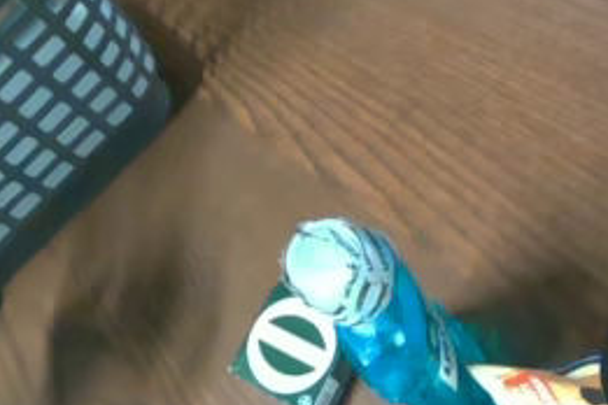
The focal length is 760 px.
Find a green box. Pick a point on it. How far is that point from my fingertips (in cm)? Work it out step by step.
Where the fingertips would meet: pixel (194, 383), depth ≈ 9.5 cm
Green box: pixel (292, 364), depth ≈ 43.4 cm
Forward = object depth - fingertip depth = 43.4 - 9.5 = 33.9 cm
Right of the fingertips ≈ 5.6 cm
Down from the fingertips ≈ 11.4 cm
Distance = √(forward² + right² + down²) = √(33.9² + 5.6² + 11.4²) = 36.2 cm
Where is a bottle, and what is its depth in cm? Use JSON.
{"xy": [413, 350], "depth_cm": 29.8}
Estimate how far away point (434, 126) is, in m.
0.50
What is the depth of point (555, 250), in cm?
41.2
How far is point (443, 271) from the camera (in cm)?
44.1
